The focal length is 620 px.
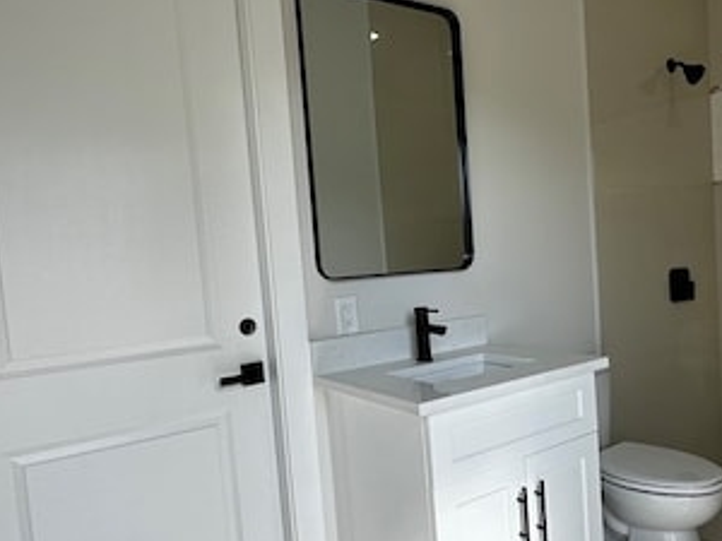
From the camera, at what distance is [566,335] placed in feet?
7.12

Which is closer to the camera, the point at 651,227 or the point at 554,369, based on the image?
the point at 554,369

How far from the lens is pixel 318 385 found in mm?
1732

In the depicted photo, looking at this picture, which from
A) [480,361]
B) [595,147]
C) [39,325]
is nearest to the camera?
[39,325]

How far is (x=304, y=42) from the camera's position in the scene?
177 centimetres

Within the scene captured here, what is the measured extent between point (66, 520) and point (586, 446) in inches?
51.1

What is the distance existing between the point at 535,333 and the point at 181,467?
3.96ft

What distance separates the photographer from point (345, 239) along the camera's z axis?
1831 millimetres

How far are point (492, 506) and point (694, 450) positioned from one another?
5.09 feet

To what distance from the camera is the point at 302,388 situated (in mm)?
1716

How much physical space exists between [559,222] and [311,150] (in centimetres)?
96

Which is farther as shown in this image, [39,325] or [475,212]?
[475,212]

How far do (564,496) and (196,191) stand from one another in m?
1.26

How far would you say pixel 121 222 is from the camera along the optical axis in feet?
5.17

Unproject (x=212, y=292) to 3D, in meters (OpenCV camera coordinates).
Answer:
(-0.36, 0.06, 1.66)

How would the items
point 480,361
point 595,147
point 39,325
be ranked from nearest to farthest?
point 39,325, point 480,361, point 595,147

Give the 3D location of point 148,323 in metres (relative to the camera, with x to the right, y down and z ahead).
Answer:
(-0.50, 0.14, 1.59)

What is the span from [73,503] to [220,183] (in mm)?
833

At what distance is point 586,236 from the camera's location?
7.37ft

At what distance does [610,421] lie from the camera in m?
2.21

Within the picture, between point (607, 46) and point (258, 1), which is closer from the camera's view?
point (258, 1)

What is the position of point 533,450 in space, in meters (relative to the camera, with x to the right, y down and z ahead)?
(0.46, 0.47, 1.53)

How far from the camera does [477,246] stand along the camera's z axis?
2.01m
